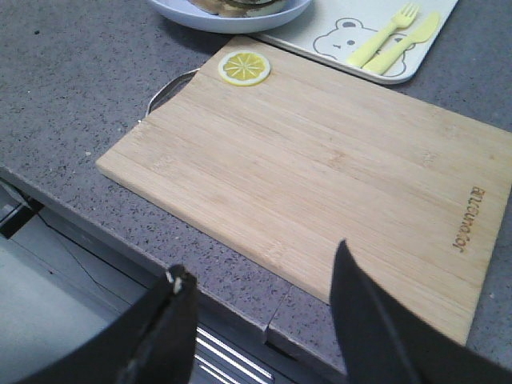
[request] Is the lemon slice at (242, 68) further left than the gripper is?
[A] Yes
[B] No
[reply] A
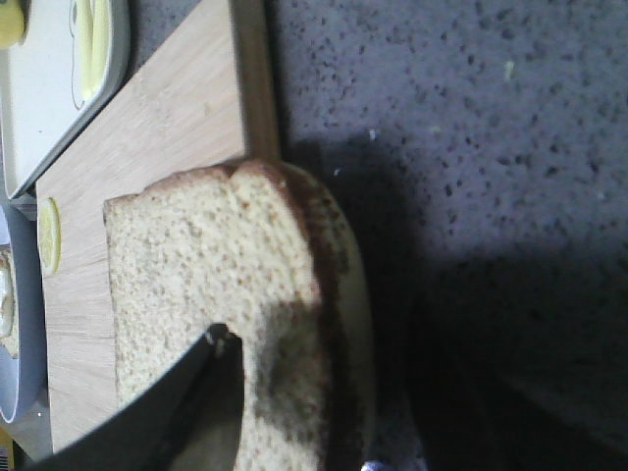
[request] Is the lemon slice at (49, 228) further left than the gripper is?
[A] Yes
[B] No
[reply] A
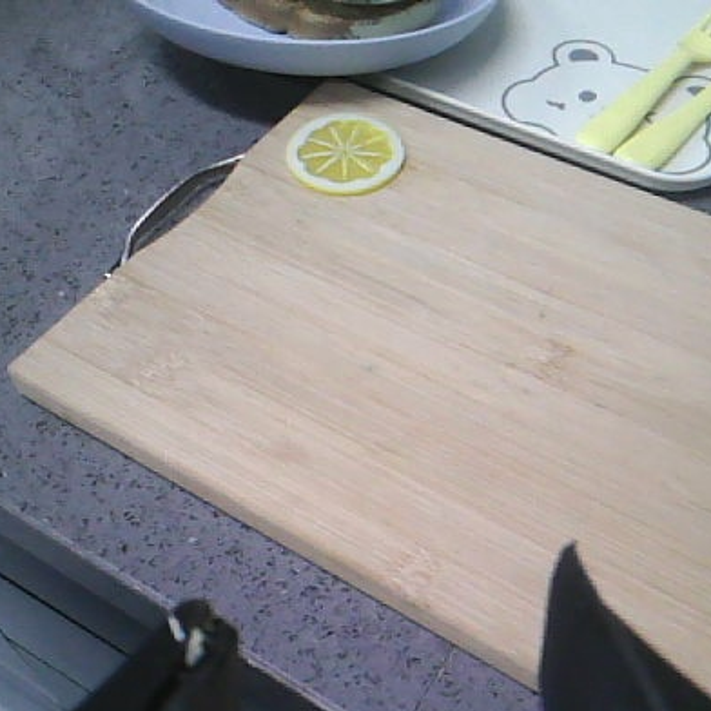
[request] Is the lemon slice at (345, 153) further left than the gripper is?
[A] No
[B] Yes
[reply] B
